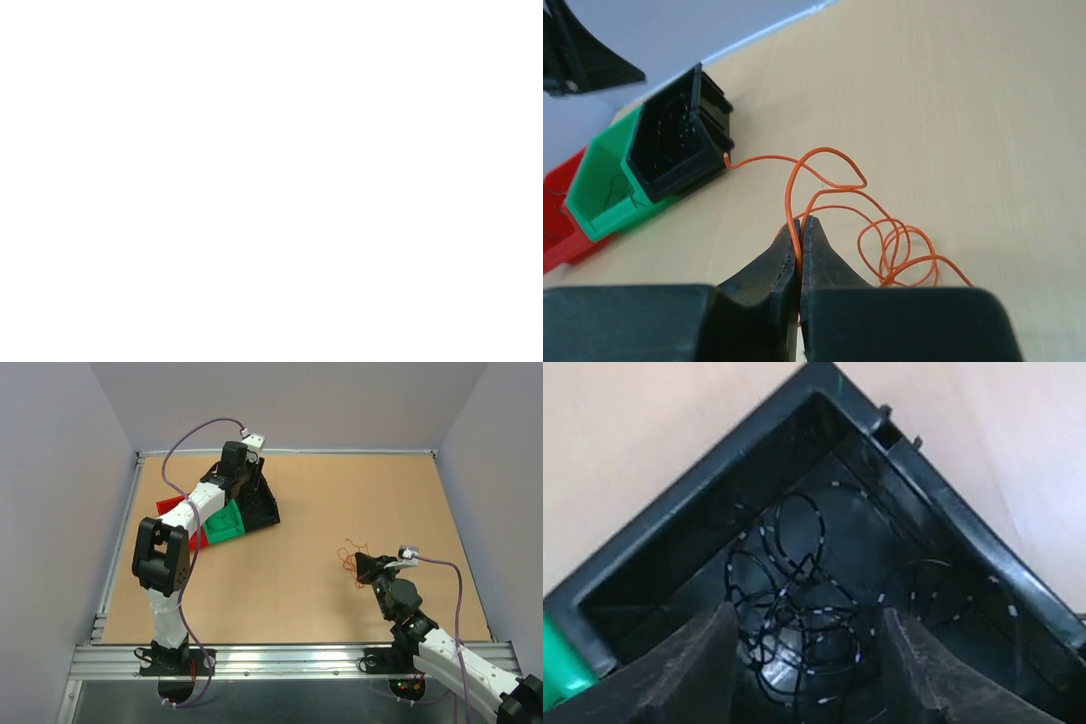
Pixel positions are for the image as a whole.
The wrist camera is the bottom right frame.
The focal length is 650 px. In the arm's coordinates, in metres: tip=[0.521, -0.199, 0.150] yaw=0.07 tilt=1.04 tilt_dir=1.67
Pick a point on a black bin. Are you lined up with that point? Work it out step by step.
Black bin: at (697, 499)
Where the gripper would land if it went straight down: (838, 629)
Gap right in the picture: about -0.039 m
Gap up in the picture: about 0.039 m
Picture right, in the arm's axes = (cos(yaw), sin(yaw)) = (cos(0.07), sin(0.07)) = (0.998, 0.070)
Picture up, in the arm's axes = (-sin(yaw), cos(yaw)) = (-0.070, 0.998)
Move = gap right * picture right + gap up * picture up = -0.039 * (0.998, 0.070) + 0.039 * (-0.070, 0.998) = (-0.042, 0.036) m
New position = tip + move = (0.521, -0.199) + (-0.042, 0.036) = (0.479, -0.163) m
Length of the move = sqrt((-0.042)^2 + 0.036^2) = 0.055 m
Lined up (within 0.02 m)? 0.055 >= 0.02, so no
